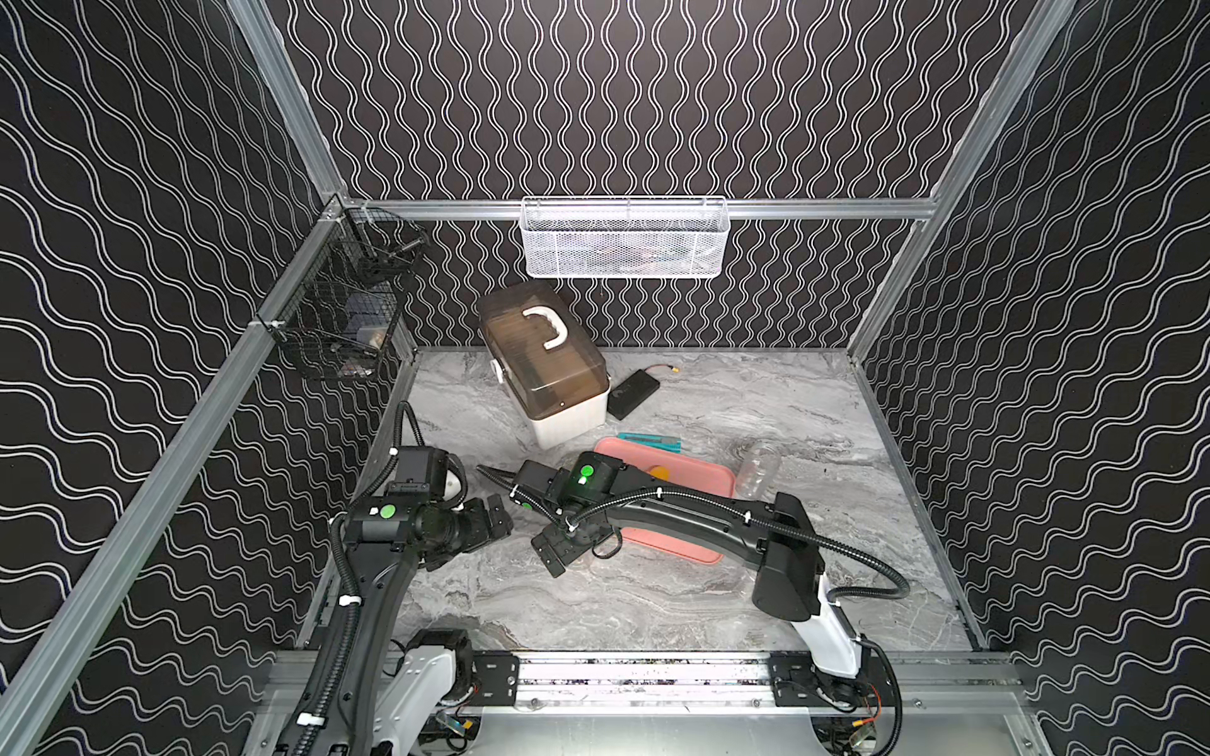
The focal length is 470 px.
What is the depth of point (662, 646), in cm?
79.6
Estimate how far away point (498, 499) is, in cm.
70.0
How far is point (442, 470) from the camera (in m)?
0.616
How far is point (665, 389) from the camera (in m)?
1.148
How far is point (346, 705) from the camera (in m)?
0.401
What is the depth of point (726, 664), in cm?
78.8
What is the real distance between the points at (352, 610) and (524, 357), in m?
0.700
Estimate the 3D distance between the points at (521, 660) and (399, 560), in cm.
41.4
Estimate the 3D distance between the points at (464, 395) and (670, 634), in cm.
70.1
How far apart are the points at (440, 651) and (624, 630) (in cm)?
31.4
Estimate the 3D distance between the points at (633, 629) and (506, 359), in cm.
55.0
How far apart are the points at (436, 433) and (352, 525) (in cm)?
58.8
